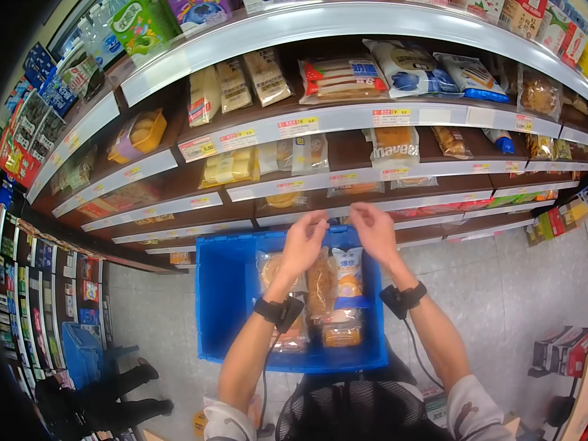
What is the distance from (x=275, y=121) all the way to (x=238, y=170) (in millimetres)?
209

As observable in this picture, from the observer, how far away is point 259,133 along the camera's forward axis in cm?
34.8

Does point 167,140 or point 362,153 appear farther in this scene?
point 362,153

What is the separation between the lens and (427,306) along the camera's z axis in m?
0.314

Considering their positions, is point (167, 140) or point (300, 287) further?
point (300, 287)

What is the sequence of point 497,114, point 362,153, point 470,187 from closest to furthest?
1. point 497,114
2. point 362,153
3. point 470,187

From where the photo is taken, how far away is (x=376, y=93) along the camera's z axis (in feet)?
0.964

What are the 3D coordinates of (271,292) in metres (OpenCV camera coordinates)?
(-0.039, 0.119, 0.361)

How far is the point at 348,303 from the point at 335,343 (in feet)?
0.517

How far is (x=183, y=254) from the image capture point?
53.36 inches

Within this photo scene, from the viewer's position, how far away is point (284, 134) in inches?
13.75

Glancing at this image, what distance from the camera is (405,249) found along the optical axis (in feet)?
4.342

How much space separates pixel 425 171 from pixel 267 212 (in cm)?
50.3

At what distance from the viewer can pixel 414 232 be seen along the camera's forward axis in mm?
1305

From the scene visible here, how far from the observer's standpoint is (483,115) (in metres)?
0.272

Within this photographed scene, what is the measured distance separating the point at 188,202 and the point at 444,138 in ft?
2.275

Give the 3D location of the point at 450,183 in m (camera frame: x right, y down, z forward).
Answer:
(0.550, -0.135, 0.654)

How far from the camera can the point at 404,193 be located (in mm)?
678

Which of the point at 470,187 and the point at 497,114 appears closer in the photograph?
the point at 497,114

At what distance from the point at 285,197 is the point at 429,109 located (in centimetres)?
52.0

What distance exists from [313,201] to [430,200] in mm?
409

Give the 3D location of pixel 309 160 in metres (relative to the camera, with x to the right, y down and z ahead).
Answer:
(0.031, -0.131, 0.481)

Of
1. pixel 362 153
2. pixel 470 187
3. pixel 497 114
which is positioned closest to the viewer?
pixel 497 114
